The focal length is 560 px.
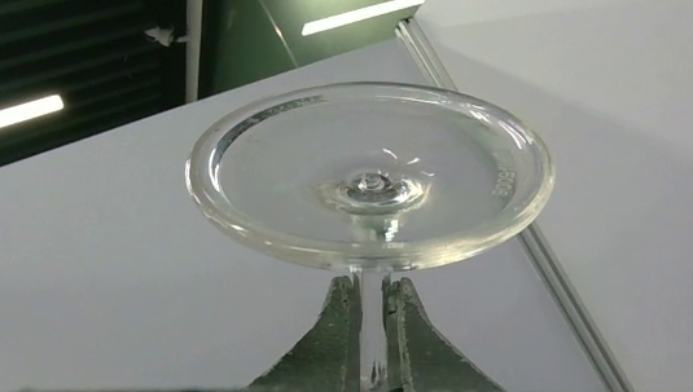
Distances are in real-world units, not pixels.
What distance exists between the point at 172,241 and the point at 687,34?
695 mm

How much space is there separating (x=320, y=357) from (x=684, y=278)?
78.2cm

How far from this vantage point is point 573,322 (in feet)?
2.975

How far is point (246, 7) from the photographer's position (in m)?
2.195

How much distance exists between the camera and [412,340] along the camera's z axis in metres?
0.096

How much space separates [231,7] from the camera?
2.294 metres

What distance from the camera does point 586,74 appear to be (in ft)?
2.444

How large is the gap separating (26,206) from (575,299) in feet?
2.733

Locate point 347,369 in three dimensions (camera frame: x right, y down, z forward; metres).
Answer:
(0.000, 0.027, 0.085)

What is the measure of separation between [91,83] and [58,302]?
200.1 cm

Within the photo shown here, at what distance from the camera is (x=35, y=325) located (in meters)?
0.721

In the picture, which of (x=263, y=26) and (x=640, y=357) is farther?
(x=263, y=26)

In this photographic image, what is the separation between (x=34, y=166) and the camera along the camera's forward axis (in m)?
0.787

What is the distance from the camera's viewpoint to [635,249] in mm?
772

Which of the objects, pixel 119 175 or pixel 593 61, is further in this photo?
pixel 119 175

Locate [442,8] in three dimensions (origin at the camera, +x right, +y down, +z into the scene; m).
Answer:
(0.163, -0.316, 0.951)

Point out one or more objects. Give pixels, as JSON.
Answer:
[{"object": "clear wine glass", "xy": [371, 179]}]
